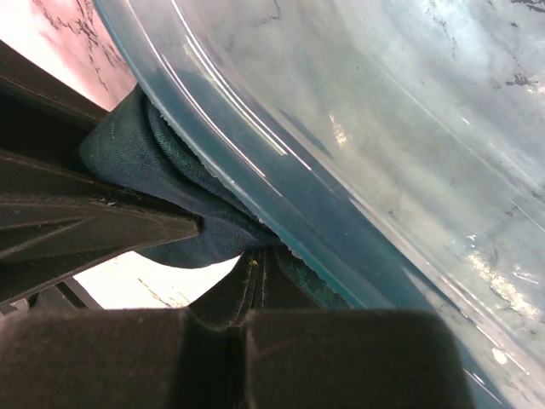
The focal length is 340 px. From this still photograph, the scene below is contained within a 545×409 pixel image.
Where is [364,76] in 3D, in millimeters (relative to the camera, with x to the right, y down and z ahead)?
(32, -46, 118)

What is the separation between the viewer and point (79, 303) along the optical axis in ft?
0.938

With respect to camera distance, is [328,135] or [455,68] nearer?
[455,68]

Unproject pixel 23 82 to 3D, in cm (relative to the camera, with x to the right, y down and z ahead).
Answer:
(-7.4, -3.6, 9.7)

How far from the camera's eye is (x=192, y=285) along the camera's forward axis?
205 millimetres

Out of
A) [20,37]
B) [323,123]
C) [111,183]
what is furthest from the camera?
[20,37]

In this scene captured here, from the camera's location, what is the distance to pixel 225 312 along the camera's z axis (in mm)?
76

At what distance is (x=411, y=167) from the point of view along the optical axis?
0.123 m

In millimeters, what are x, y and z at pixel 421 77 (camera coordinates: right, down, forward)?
(49, -43, 111)

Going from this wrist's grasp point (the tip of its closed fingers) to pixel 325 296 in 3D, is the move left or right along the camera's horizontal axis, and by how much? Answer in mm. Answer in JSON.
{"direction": "right", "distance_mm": 28}

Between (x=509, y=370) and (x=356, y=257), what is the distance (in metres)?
0.077

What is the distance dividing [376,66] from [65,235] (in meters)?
0.118

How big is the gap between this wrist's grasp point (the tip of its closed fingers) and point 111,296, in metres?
0.164

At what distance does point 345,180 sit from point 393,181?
1.9 centimetres

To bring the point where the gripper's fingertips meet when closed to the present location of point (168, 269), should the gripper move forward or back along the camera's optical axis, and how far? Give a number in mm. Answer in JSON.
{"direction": "forward", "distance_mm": 60}

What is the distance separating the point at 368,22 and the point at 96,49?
134 millimetres

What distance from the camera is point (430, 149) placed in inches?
4.65

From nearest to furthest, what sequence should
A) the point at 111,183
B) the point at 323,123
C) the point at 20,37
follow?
the point at 111,183 < the point at 323,123 < the point at 20,37

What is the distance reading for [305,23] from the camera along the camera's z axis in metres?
0.120

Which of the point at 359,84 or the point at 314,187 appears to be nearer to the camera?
the point at 359,84

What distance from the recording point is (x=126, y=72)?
16.4cm

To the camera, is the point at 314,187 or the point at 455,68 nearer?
the point at 455,68

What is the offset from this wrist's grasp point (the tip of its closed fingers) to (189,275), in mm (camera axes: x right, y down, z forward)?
(-46, 22, 53)

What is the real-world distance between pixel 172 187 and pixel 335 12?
81 mm

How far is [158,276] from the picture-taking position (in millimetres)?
216

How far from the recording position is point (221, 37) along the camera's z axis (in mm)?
135

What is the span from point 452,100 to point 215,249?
10.4cm
